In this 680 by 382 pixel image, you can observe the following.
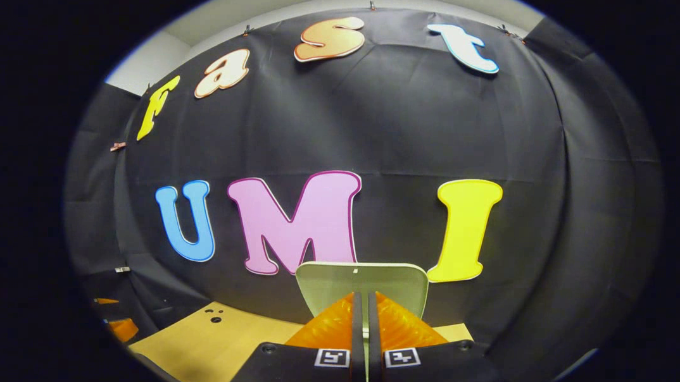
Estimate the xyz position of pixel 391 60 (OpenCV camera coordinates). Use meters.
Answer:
(0.107, -0.355, 0.372)

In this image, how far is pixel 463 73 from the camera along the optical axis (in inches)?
13.39

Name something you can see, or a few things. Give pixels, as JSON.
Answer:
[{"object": "upright lid", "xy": [330, 281]}]

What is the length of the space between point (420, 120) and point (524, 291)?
0.645 metres

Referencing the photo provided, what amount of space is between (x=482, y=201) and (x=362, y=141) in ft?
0.955

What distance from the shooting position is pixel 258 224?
18.30 inches

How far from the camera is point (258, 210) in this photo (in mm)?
458

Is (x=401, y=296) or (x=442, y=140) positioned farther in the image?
(x=442, y=140)

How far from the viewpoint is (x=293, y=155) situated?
432mm

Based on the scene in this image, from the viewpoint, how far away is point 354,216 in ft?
1.378

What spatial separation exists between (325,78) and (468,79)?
1.109 feet

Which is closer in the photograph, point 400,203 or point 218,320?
point 400,203

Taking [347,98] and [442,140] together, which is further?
[347,98]

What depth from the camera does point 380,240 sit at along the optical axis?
416 mm

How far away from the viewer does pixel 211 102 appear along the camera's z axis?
1.483 feet

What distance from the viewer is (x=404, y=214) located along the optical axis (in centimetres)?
39.7

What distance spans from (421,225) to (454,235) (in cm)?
7.9

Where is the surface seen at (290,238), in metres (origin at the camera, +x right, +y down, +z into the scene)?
(-0.116, 0.122, 0.454)
